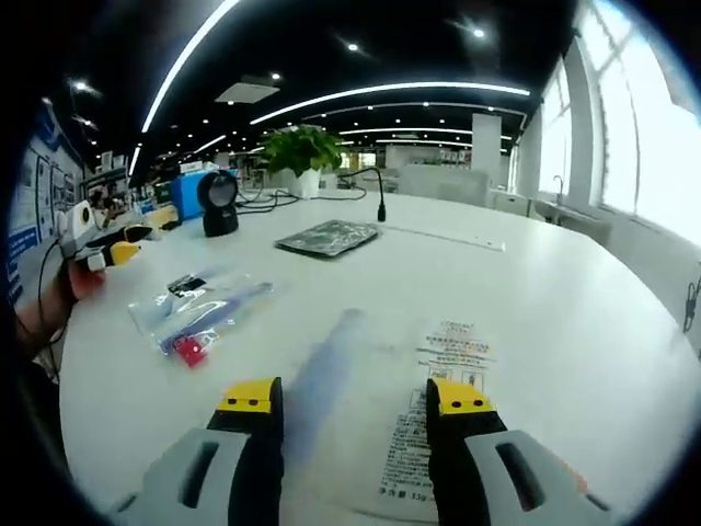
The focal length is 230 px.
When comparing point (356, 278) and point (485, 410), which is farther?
point (356, 278)

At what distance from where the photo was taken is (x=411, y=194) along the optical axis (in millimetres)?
1083

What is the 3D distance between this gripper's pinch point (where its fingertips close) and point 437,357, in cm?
4.4

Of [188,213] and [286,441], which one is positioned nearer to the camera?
[286,441]

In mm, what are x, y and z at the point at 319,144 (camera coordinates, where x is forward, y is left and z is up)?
(770, 167, 477)

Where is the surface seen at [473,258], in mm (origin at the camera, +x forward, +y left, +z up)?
(319, -163, 19)

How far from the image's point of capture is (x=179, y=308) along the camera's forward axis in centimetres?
17.7

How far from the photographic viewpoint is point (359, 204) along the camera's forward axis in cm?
71.0

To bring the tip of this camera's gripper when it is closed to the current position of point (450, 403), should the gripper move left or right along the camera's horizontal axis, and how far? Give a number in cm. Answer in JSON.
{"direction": "right", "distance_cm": 2.3}

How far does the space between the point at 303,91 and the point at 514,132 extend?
190.88 inches

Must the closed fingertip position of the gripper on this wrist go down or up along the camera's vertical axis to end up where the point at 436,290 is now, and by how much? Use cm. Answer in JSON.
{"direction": "up", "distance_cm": 3.5}

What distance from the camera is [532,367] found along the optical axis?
0.418 feet

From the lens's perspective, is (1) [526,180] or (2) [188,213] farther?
(1) [526,180]

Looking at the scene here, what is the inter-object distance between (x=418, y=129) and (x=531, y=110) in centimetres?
282.7

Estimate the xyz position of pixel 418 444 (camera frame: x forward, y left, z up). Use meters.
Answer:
(0.089, -0.027, -0.085)

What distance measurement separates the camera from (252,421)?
63 millimetres

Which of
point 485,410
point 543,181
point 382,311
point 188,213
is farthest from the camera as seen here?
point 543,181

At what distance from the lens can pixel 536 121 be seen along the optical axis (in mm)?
2798

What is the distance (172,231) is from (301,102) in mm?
4664

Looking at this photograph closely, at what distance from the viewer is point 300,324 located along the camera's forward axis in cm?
17.7

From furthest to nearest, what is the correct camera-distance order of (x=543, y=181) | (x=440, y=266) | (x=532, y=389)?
(x=543, y=181) > (x=440, y=266) > (x=532, y=389)

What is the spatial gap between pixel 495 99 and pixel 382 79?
220.1 cm

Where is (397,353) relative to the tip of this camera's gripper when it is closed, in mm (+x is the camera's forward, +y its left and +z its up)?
(24, -11, -1)

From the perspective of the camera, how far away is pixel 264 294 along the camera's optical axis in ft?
0.71

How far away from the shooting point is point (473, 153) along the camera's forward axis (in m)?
4.07

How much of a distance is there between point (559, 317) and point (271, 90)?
4626 mm

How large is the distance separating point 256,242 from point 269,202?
1.700 ft
